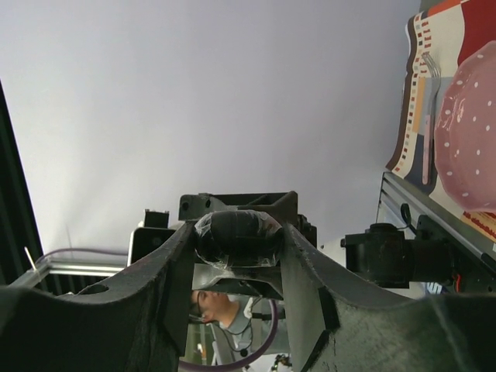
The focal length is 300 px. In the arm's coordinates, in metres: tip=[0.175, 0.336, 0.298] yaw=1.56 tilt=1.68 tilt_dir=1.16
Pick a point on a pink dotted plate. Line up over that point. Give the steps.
Pink dotted plate: pixel (466, 124)
Going straight down, the gripper lands: right of the image
Offset right in the image: about 0.302 m, after correcting for the viewing angle (in raw pixels, the point is left of the landing spot)
Offset up in the image: about 0.017 m
Image right, in the arm's axes = (cos(yaw), sin(yaw)) = (cos(1.56), sin(1.56)) = (0.011, 1.000)
Image up, in the arm's axes = (-sin(yaw), cos(yaw)) = (-1.000, 0.011)
Move = offset right * image right + offset up * image up = 0.302 * (0.011, 1.000) + 0.017 * (-1.000, 0.011) = (-0.014, 0.302) m
Goal = tip + move = (0.175, 0.336) + (-0.014, 0.302) = (0.161, 0.638) m
Distance to move = sqrt((-0.014)^2 + 0.302^2) = 0.302 m
Lined up before moving (within 0.02 m)? 0.302 >= 0.02, so no
